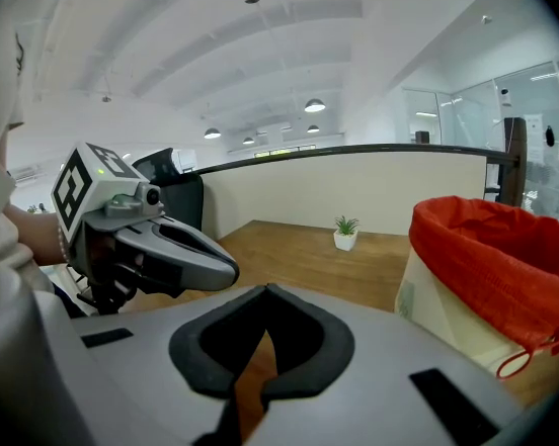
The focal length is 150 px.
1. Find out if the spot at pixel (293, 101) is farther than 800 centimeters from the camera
No
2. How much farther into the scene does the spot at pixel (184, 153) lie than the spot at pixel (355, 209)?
375.7 centimeters
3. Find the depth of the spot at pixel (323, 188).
59.0 centimeters
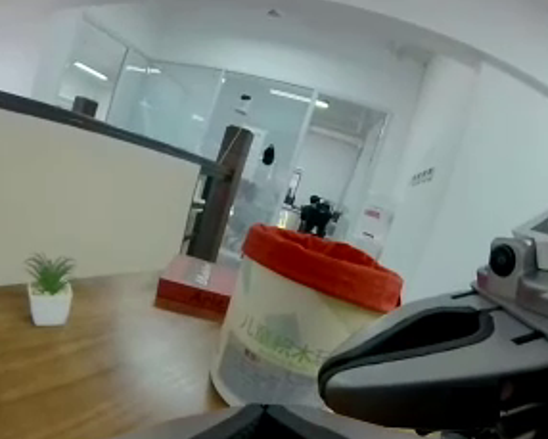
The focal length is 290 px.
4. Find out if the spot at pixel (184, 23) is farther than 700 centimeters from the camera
No
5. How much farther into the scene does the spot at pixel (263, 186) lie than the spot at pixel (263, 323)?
345.4 centimeters
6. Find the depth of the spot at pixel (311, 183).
404.7 centimeters
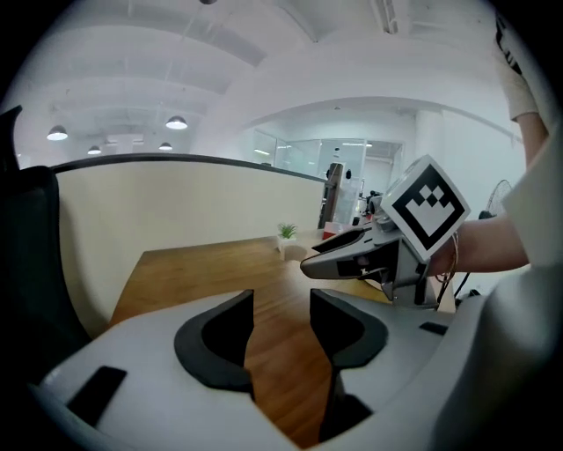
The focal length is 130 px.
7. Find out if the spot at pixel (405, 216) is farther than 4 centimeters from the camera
Yes
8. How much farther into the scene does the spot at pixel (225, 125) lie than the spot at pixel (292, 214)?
199.7 centimeters
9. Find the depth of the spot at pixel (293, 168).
409.7 centimeters
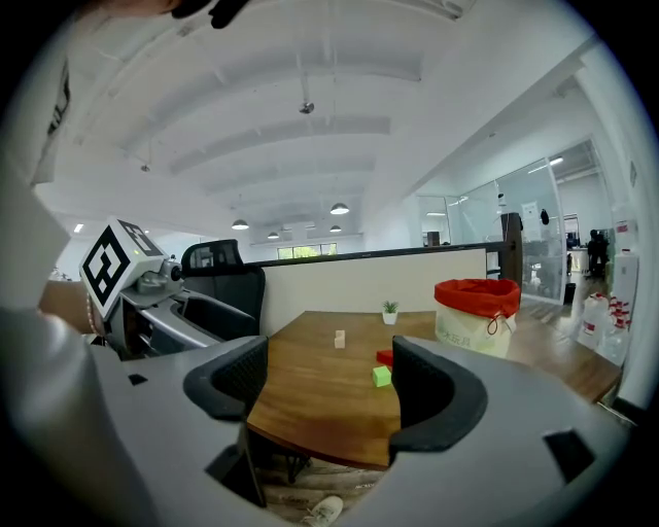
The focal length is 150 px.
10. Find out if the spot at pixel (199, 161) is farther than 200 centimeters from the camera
Yes
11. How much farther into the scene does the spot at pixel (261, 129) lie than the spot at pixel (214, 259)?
175.8 centimeters
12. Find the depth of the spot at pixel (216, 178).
349.5 centimeters
